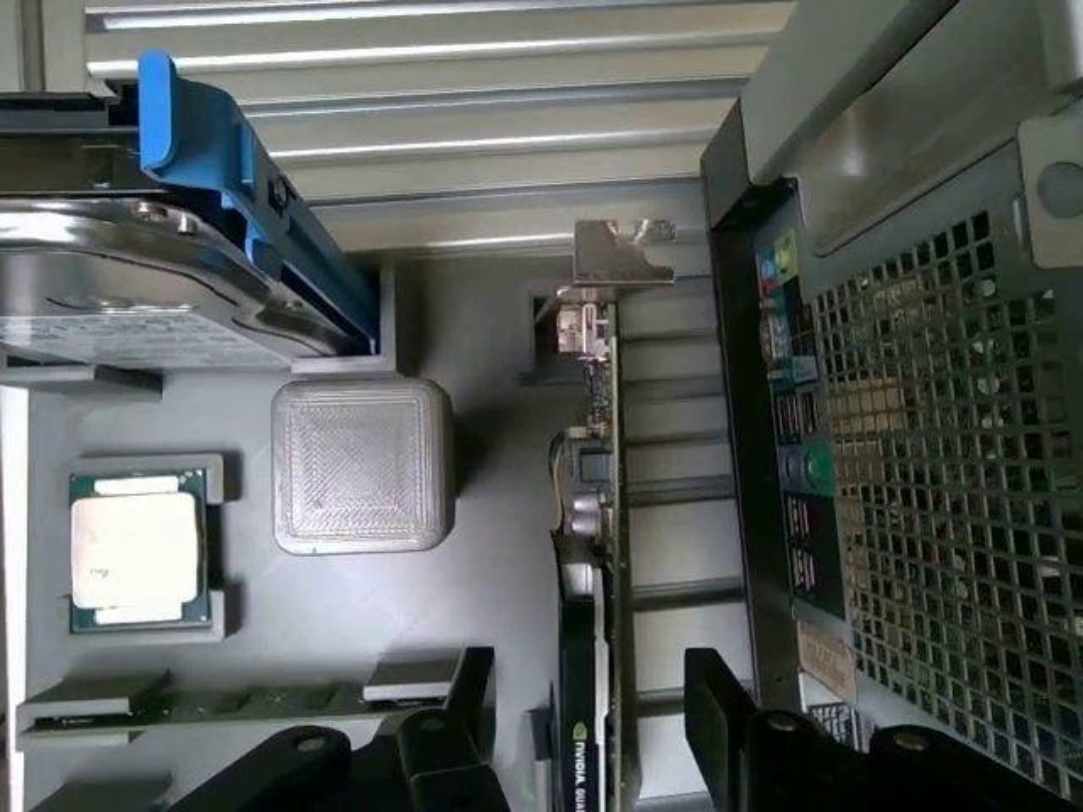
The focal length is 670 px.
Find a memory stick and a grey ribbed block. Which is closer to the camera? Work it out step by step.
Memory stick: at (186, 701), depth ≈ 22.6 cm
Grey ribbed block: at (359, 462), depth ≈ 10.8 cm
Compare the depths: 10.8 < 22.6
Answer: grey ribbed block
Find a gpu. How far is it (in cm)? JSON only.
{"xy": [591, 560], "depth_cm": 17.1}
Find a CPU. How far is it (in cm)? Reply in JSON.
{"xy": [139, 545], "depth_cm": 22.5}
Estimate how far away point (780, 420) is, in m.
0.23
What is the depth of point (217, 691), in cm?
23.5
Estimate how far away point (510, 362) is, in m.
0.25
